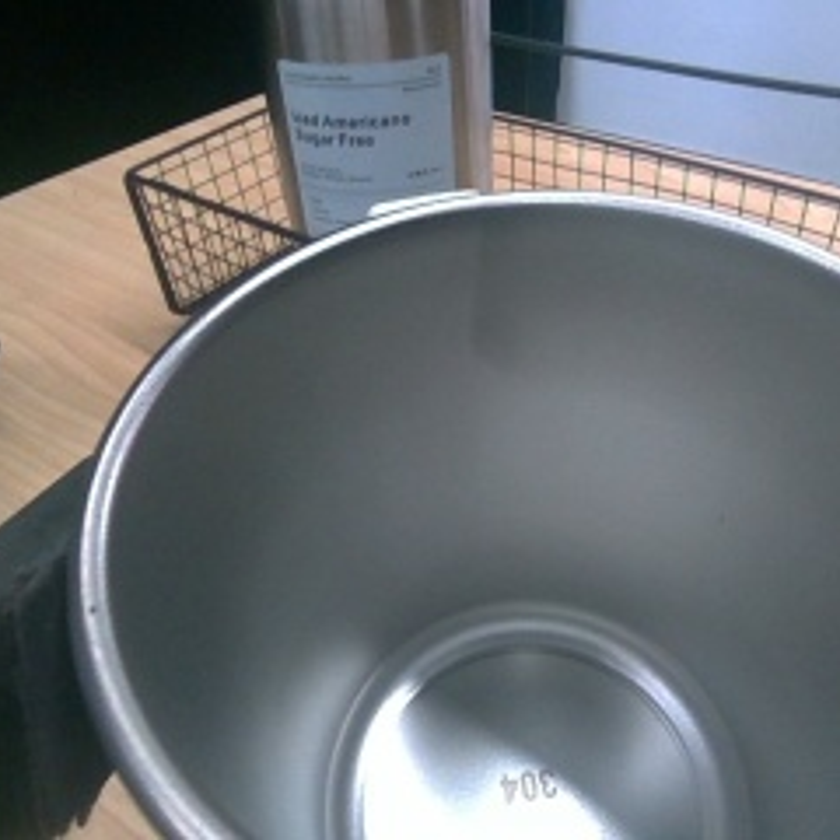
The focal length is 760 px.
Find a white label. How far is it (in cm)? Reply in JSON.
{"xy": [365, 110], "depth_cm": 26.1}
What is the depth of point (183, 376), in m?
0.078
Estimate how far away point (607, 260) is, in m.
0.096
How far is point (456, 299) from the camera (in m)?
0.098
